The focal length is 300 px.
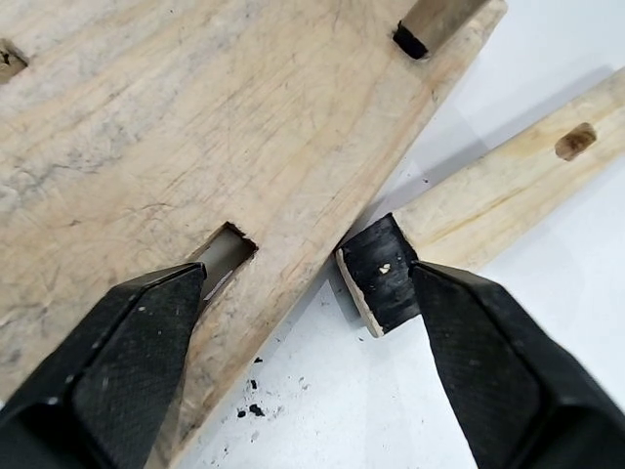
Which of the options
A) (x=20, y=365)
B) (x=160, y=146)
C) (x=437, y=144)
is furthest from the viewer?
(x=437, y=144)

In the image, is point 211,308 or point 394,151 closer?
point 211,308

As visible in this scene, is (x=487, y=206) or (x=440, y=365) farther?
(x=487, y=206)

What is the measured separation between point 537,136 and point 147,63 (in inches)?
6.41

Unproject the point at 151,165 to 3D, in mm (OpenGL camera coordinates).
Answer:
(-56, 30, -104)

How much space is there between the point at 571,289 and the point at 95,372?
7.09 inches

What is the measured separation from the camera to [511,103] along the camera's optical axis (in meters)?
0.160

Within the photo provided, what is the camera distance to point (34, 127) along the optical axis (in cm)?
9.8

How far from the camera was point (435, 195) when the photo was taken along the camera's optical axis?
122mm

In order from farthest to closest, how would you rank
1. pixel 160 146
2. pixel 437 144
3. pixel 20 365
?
pixel 437 144
pixel 160 146
pixel 20 365

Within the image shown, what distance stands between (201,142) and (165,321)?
68 mm

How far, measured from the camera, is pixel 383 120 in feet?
0.411

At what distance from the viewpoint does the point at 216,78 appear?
11.7 cm

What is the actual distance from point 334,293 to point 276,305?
0.032 m

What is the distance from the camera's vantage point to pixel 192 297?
0.288 feet

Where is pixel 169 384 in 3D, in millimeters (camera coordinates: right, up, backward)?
(-36, -34, -76)

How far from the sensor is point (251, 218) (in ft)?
0.348

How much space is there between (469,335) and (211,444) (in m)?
0.090

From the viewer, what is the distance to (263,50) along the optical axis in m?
0.123

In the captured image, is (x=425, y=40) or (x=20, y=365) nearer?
(x=20, y=365)

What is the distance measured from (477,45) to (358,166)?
90 millimetres

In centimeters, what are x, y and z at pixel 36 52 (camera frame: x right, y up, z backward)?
(-9.9, 7.2, -10.3)

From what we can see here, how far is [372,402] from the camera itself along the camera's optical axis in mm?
115
